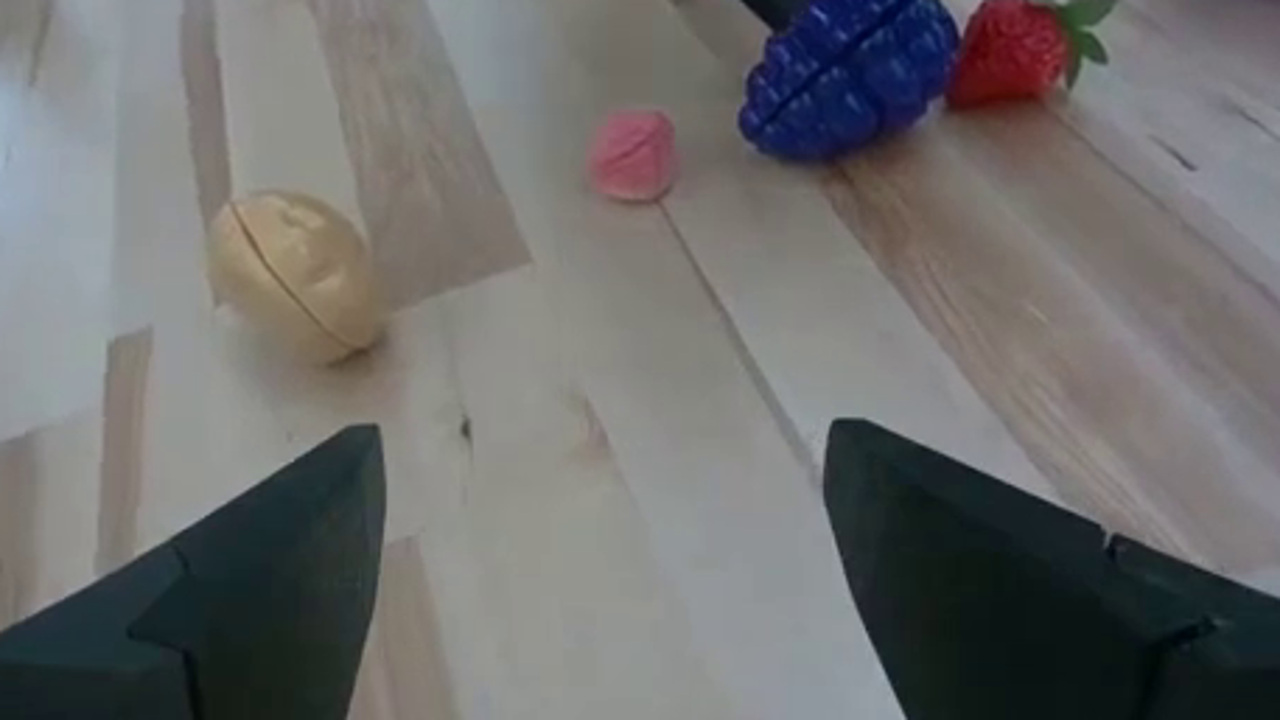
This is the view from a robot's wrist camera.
Turn this picture through a half turn: is the red green-leafed strawberry at (1032, 43) then on the right or left of it?
Left
Does hugging the right side of the frame give more or less clearance from the red green-leafed strawberry at (1032, 43) than hugging the left side?
Less
